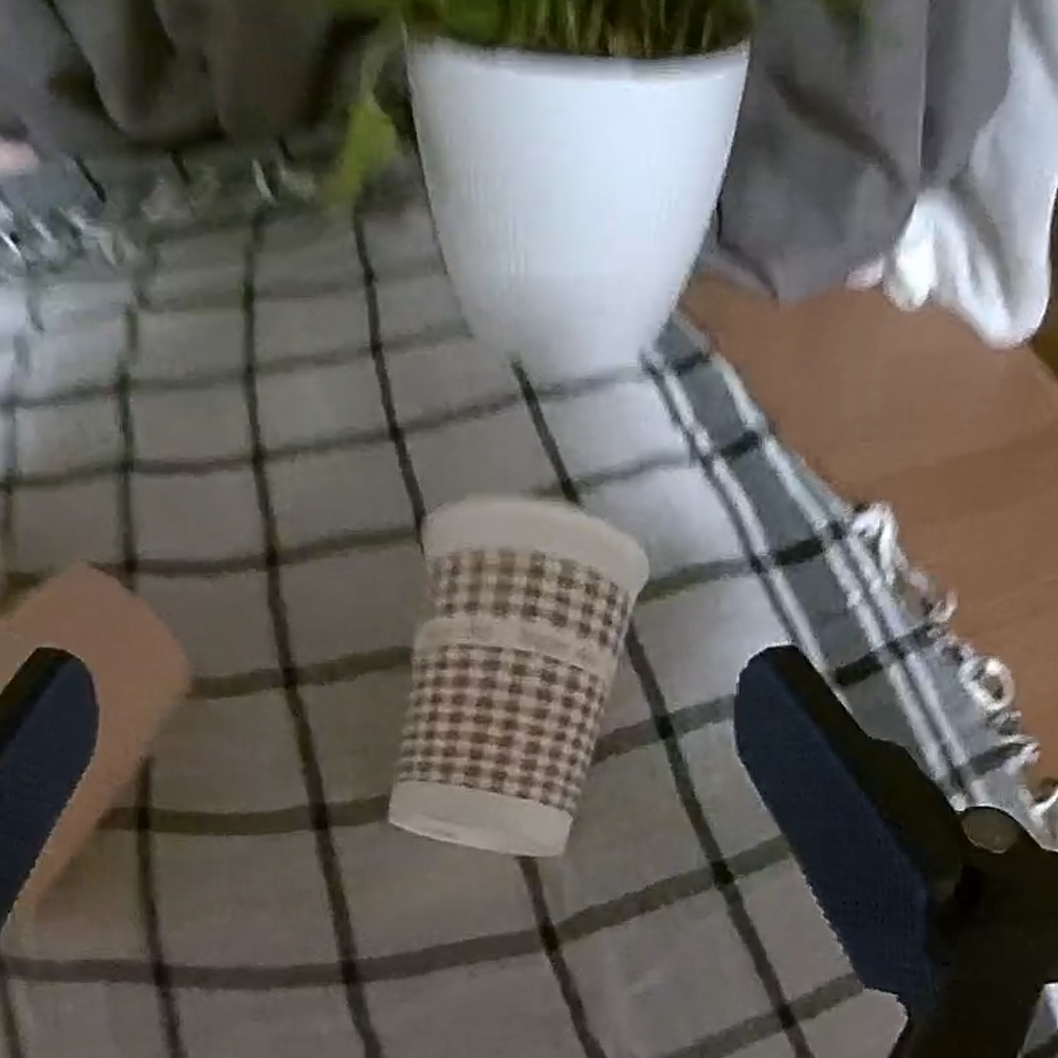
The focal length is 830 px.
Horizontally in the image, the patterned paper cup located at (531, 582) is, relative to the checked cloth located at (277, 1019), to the right.
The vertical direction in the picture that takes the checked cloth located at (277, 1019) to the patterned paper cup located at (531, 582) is up.
